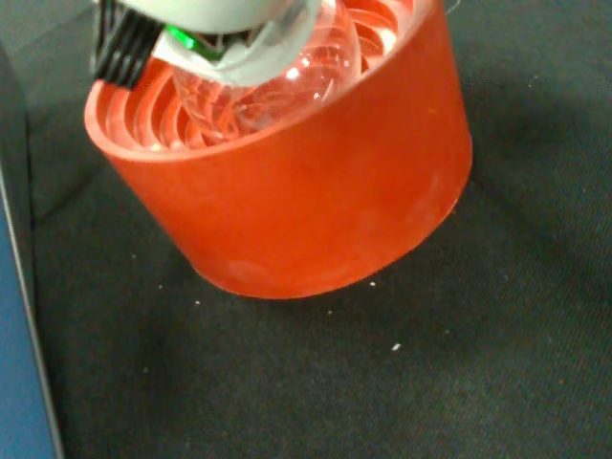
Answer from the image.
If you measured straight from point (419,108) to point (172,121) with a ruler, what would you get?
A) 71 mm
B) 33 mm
A) 71 mm
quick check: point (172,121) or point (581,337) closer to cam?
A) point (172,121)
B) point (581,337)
B) point (581,337)
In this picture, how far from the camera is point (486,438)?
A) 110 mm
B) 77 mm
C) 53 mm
A) 110 mm
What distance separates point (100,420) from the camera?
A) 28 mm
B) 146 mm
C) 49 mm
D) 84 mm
B) 146 mm
